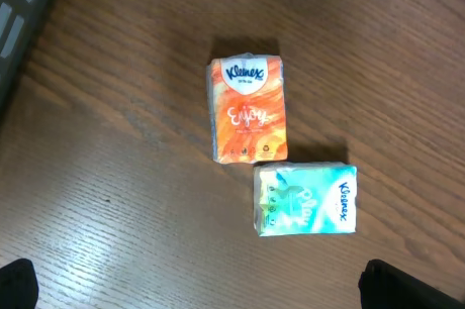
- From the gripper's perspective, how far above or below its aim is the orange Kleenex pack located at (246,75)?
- up 1.1 inches
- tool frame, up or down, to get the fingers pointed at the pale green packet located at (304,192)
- down
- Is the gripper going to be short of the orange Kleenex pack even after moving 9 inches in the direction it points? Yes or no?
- no
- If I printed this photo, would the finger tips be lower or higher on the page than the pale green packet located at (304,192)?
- lower
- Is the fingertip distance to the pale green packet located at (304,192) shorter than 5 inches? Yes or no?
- no
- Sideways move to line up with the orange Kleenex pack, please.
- right 1.4 inches
